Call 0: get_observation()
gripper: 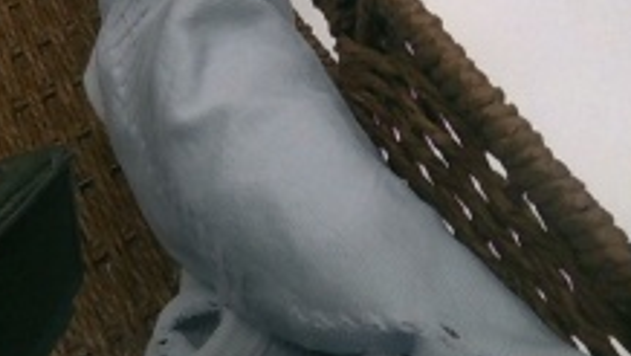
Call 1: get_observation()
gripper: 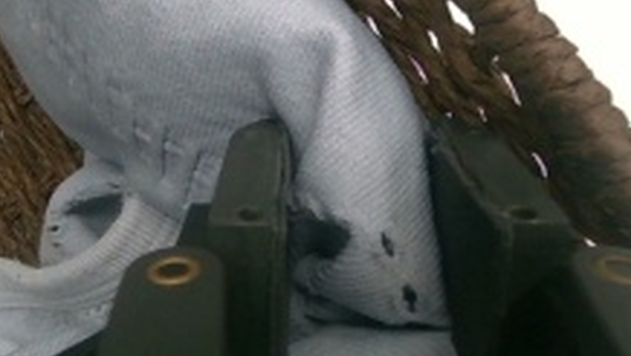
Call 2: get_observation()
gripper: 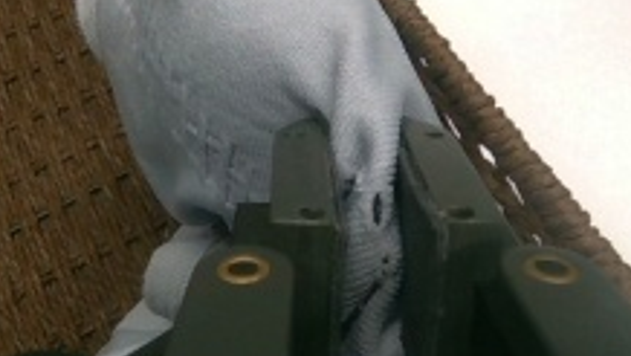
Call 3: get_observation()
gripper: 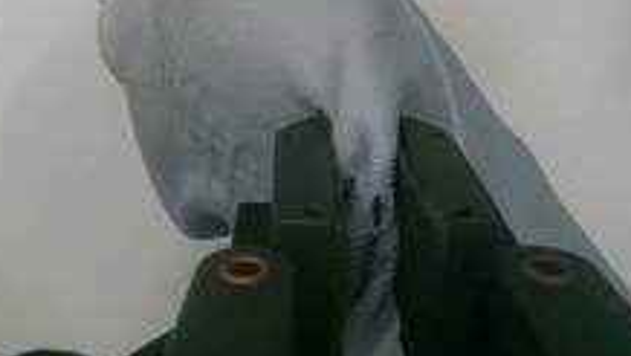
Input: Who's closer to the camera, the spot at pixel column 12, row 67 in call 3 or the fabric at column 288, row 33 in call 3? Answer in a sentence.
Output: Between the spot at pixel column 12, row 67 in call 3 and the fabric at column 288, row 33 in call 3, the one that comes first in depth is the fabric at column 288, row 33 in call 3.
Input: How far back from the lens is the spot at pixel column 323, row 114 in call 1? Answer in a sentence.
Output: The spot at pixel column 323, row 114 in call 1 is at a depth of 3.6 inches.
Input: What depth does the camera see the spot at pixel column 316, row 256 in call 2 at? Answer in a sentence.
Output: Looking through the camera, the spot at pixel column 316, row 256 in call 2 is about 3.1 inches away.
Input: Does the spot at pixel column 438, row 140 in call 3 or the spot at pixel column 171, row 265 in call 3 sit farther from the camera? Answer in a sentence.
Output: Between the spot at pixel column 171, row 265 in call 3 and the spot at pixel column 438, row 140 in call 3, the one that lies farther from the camera is the spot at pixel column 171, row 265 in call 3.
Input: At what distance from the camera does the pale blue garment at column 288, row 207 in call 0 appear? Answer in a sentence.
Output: Judging by eye, the pale blue garment at column 288, row 207 in call 0 is 5.4 inches from the camera.
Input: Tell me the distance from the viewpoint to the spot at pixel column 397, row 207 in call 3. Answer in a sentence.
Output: Judging by eye, the spot at pixel column 397, row 207 in call 3 is 3.8 inches from the camera.
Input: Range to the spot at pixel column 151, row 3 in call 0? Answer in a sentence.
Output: The camera is separated from the spot at pixel column 151, row 3 in call 0 by 6.6 inches.
